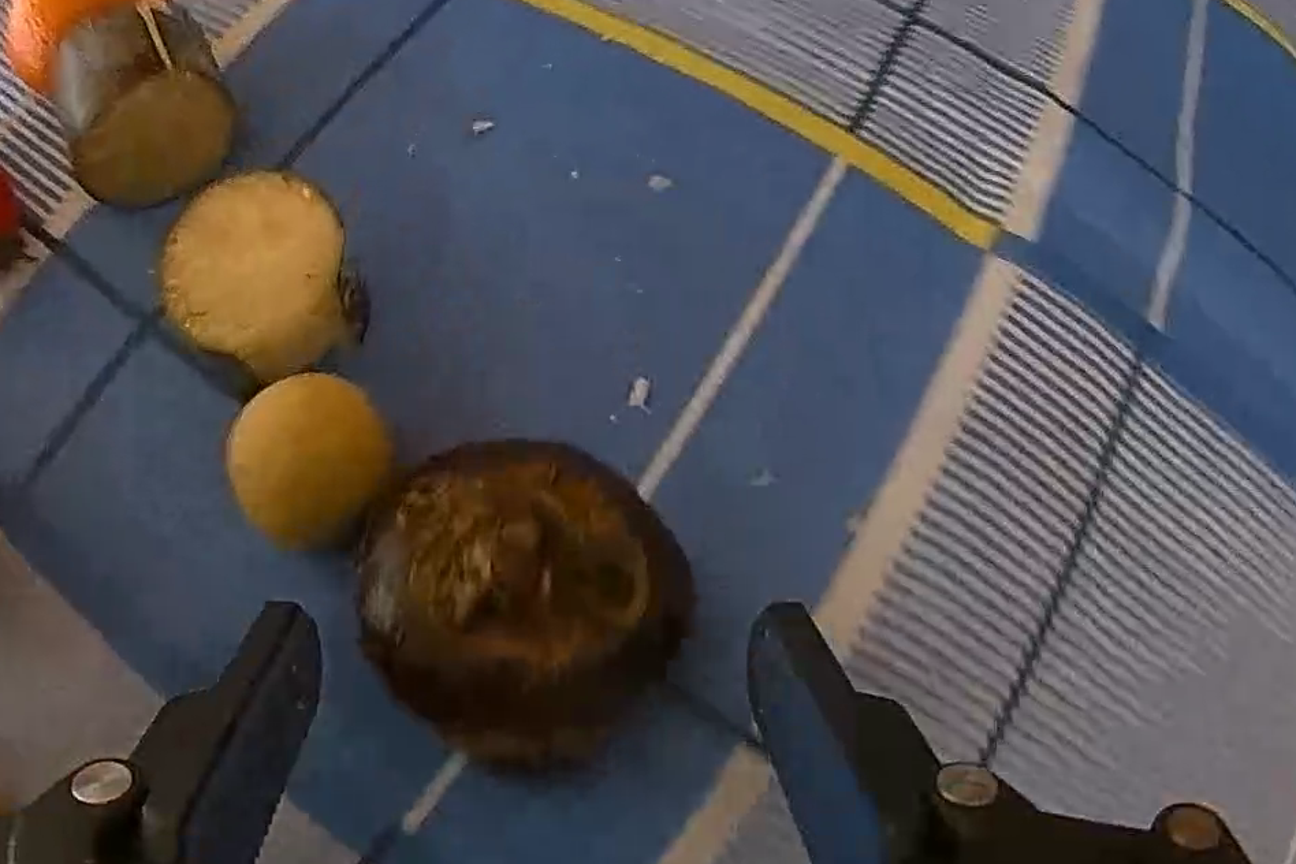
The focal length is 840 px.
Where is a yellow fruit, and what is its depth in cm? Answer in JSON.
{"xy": [311, 444], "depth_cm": 12.2}
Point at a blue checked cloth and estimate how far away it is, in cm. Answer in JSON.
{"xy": [781, 116], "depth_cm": 15.9}
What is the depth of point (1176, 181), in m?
0.151
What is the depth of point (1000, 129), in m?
0.157
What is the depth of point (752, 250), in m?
0.150
